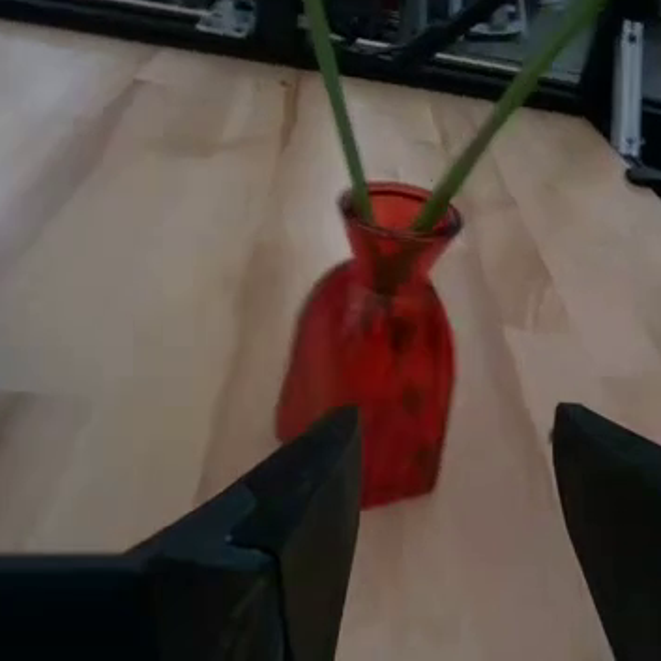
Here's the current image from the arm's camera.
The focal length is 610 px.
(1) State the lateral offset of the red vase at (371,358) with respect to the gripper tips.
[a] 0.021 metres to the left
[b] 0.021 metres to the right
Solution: a
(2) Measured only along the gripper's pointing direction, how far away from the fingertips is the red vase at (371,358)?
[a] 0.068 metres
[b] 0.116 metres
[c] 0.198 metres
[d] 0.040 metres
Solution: a
